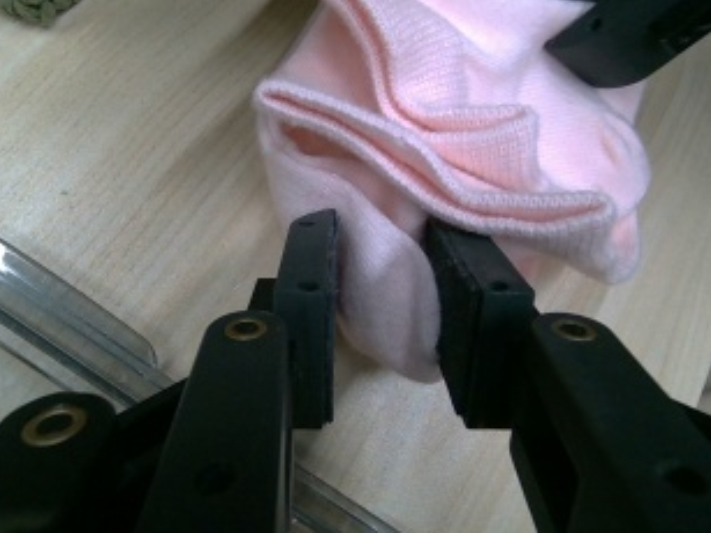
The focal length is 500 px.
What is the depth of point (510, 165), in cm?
9.0
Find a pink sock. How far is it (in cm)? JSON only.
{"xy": [427, 121], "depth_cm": 9.0}
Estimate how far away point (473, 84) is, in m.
0.095
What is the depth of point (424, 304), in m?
0.090
